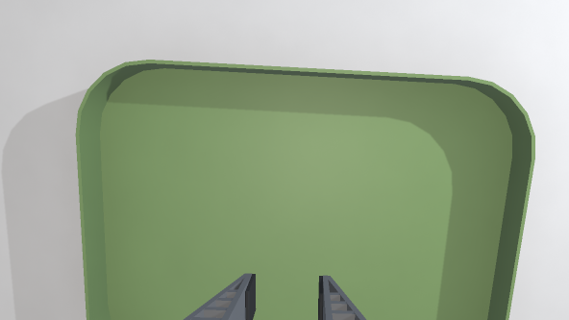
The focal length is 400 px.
Estimate how much forward motion is left before the fingertips come level with pixel (547, 137).
a. 0.121m
b. 0.068m
c. 0.022m
d. 0.038m
a
Sideways distance, fingertips to the tray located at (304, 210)? Report lengths in m.
right by 0.004m
How far is the tray beyond where the jaws currently end, along the gripper axis?
a. 0.065m
b. 0.212m
c. 0.117m
c
Vertical offset of the tray w.r.t. gripper axis, gripper frame. Report lengths in m.
up by 0.008m
Alignment to pixel (547, 137), two components please: lateral and vertical.
a. left by 0.171m, then up by 0.060m
b. left by 0.171m, then down by 0.060m
c. right by 0.171m, then up by 0.060m
d. right by 0.171m, then down by 0.060m
c
What distance is pixel (45, 228) from the robot's fingertips?
a. 0.222m
b. 0.119m
c. 0.411m
d. 0.064m
a
